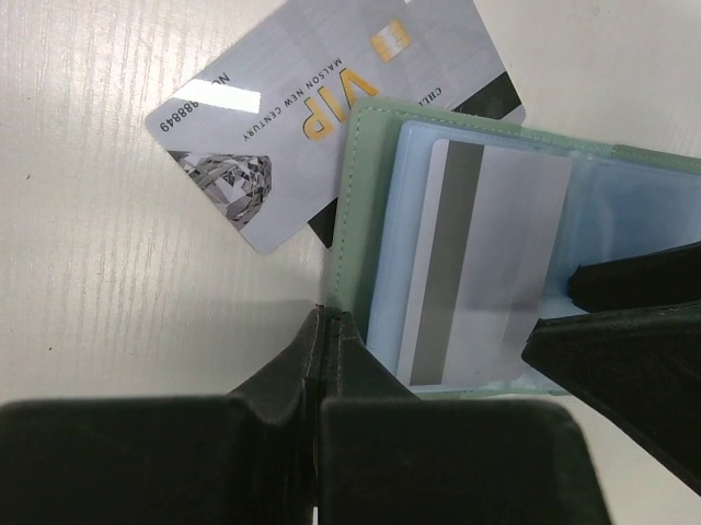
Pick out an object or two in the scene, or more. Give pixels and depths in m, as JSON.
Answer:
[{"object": "card holder", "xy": [356, 208], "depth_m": 0.140}]

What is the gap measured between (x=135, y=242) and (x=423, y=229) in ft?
0.296

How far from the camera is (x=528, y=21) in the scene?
0.142 m

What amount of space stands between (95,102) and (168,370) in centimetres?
8.4

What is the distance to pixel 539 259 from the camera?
15.7cm

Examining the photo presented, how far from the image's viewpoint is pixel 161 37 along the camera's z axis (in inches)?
4.65

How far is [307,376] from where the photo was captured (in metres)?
0.088

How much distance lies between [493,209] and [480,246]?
0.044 feet

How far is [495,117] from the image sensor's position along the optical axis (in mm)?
147

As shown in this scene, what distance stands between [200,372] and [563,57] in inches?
6.51

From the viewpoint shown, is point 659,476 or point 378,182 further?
point 659,476

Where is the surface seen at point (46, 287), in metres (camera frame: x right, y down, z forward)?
(-0.092, 0.006, 0.127)

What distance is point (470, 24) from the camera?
0.137 meters

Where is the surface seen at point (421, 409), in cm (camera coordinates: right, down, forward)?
(0.5, 1.1, 3.3)

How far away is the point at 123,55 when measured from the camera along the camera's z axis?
0.384 feet

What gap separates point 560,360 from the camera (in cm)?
12.3

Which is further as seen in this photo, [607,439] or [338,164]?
[607,439]

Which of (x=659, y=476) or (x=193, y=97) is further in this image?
(x=659, y=476)
